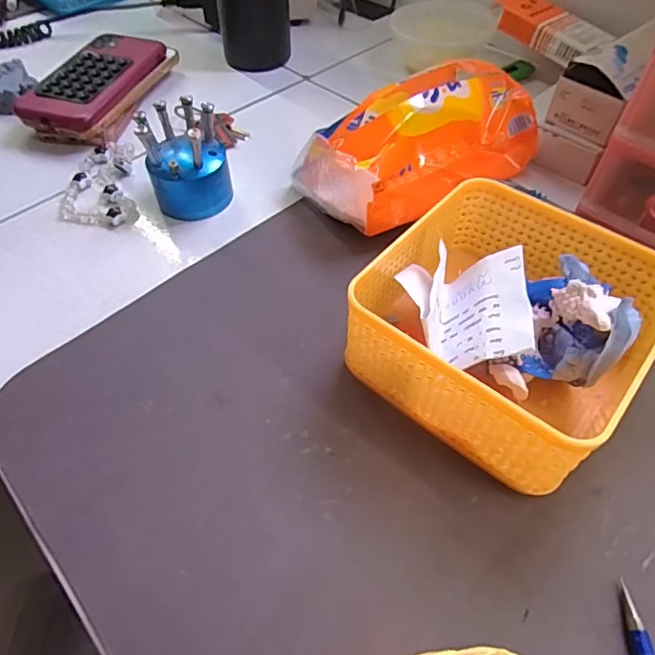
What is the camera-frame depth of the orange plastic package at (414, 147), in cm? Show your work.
Opposite edges: (303, 196), (530, 96)
True size across the view ≈ 18.5 cm
Apparent size = √((530 - 303)² + (196 - 96)²) = 248 px
Focal length ≈ 500 px
Distance = focal length · true size / apparent size = 500 · 18.5 / 248 = 37.3 cm
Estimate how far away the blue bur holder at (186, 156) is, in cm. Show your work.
Opposite edges: (162, 100), (199, 220)
True size across the view ≈ 9.3 cm
Apparent size = √((199 - 162)² + (220 - 100)²) = 126 px
Distance = focal length · true size / apparent size = 500 · 9.3 / 126 = 36.9 cm
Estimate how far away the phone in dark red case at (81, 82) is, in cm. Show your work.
Opposite edges: (40, 125), (150, 39)
True size across the view ≈ 12.8 cm
Apparent size = √((150 - 40)² + (125 - 39)²) = 140 px
Distance = focal length · true size / apparent size = 500 · 12.8 / 140 = 45.7 cm
